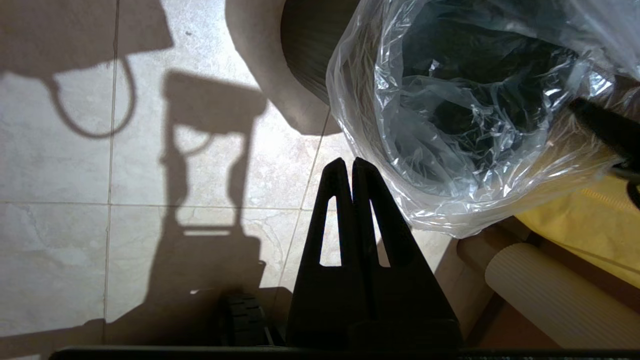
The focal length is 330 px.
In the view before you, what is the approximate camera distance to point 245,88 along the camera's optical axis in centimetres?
48.4

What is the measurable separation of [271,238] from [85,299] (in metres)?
0.313

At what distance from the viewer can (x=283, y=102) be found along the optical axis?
20.38 inches

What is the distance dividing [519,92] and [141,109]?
0.462 meters

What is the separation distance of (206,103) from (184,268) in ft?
0.964

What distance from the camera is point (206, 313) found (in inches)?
25.00

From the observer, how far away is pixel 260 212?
58.7cm

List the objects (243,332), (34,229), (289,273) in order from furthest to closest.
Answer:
(289,273) → (243,332) → (34,229)

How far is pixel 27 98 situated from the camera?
38.3 centimetres

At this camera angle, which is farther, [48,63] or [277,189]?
[277,189]

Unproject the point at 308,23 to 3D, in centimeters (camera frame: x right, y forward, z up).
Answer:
(-1.1, 41.1, 20.0)

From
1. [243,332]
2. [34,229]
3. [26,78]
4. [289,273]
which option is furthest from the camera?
[289,273]

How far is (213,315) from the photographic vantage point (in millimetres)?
645

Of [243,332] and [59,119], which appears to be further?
[243,332]

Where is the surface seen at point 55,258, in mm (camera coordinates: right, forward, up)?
(-381, 474, -114)

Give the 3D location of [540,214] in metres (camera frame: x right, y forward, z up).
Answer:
(0.501, 0.716, -0.074)

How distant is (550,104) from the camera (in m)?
0.327

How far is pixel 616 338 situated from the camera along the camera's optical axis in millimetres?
598

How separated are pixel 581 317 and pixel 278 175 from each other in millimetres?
674

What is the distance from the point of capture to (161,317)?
0.596m

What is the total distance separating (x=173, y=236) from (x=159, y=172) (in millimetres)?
118

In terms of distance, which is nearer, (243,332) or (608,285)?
(243,332)

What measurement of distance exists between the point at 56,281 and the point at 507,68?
67.1cm
